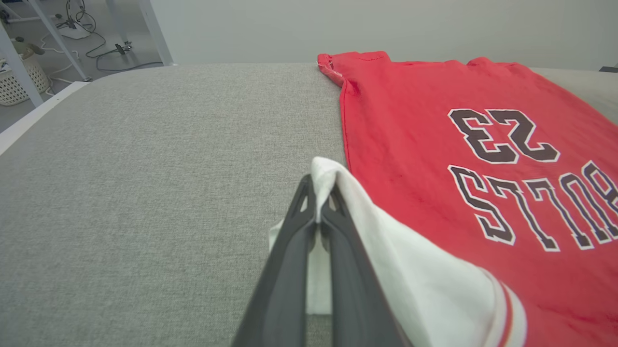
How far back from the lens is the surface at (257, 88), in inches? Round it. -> 11 in
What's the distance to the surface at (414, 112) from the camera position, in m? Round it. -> 0.26 m
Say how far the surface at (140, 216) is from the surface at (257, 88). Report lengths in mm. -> 187 mm
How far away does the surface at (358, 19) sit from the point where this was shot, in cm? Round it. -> 51 cm
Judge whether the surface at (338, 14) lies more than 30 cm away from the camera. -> yes
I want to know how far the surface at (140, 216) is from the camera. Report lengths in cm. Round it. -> 17 cm
